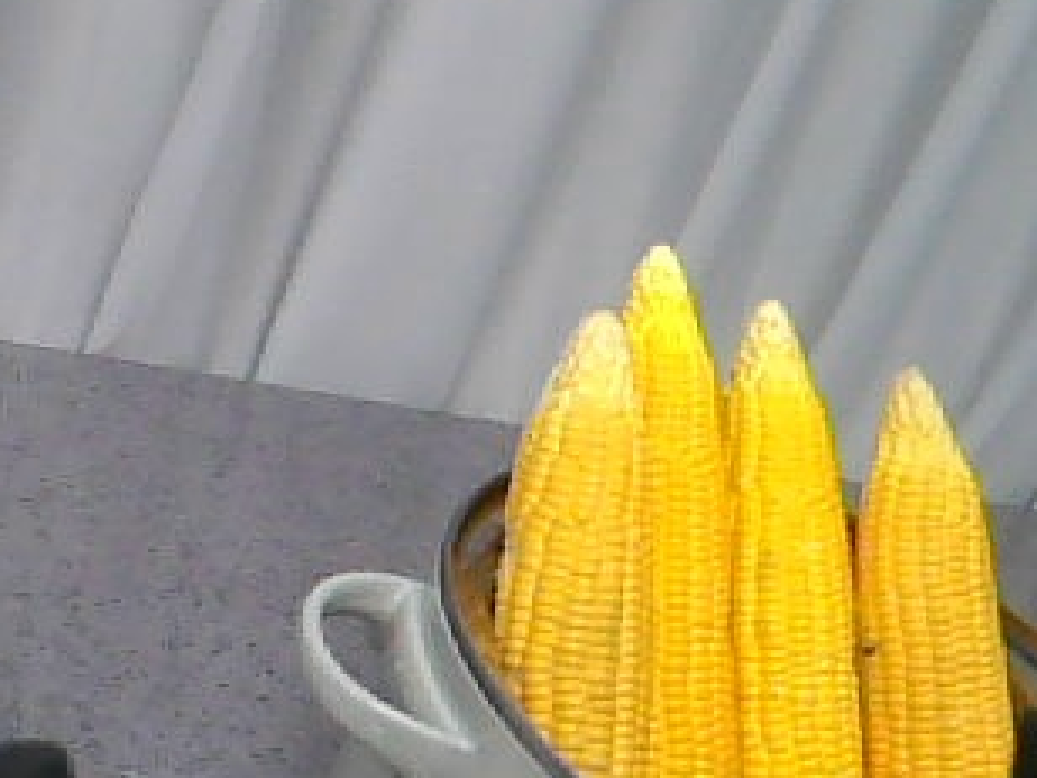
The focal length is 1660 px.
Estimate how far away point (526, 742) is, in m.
0.39
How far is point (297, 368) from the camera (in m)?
0.82
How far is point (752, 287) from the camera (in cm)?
91.6
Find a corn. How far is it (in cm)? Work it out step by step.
Location: (927, 574)
Endpoints: (858, 668), (1003, 662)
Span in the image = √((1003 - 858)² + (668 - 662)²) = 145 px
Real span ≈ 4.4 cm
Distance = focal length · real span / span in the image = 1660 · 4.4 / 145 = 50.4 cm
